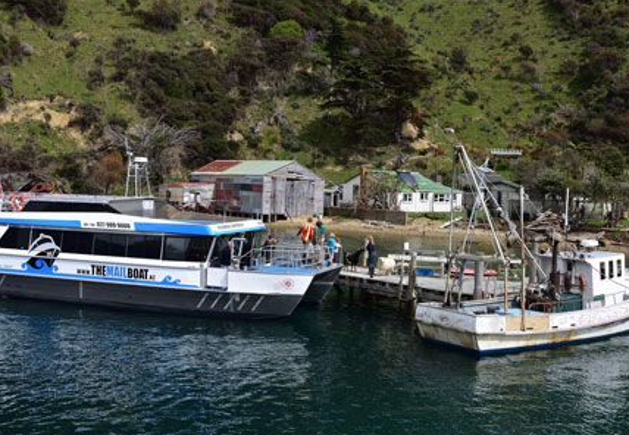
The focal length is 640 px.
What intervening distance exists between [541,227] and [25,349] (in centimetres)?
2438

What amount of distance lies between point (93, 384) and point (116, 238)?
11721 mm

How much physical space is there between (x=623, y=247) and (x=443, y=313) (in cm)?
4240

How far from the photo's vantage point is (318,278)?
32.9m

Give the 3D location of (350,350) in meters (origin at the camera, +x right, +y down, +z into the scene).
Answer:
(1.51, 5.62, 27.16)

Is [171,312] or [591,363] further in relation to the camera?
[171,312]

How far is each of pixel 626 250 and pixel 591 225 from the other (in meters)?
10.5

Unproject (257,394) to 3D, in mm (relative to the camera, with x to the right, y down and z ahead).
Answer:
(-1882, 5882, 21254)

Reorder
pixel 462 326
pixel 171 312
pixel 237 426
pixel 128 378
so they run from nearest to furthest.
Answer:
pixel 237 426
pixel 128 378
pixel 462 326
pixel 171 312

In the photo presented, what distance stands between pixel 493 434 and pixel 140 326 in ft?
55.6

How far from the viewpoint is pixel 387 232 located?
2939 inches

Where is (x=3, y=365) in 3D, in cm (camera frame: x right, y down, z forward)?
(-1137, 541, 2312)

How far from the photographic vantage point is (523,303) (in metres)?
27.0

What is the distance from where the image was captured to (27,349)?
82.9 feet

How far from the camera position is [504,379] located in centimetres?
2378

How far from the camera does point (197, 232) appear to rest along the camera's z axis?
3043 centimetres

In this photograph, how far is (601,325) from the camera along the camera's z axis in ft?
99.1

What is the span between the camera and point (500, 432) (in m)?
18.9

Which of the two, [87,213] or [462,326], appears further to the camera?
[87,213]

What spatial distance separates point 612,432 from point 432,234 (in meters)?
55.2

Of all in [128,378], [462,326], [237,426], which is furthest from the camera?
[462,326]

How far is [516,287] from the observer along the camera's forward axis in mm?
32512

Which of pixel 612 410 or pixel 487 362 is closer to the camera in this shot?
pixel 612 410
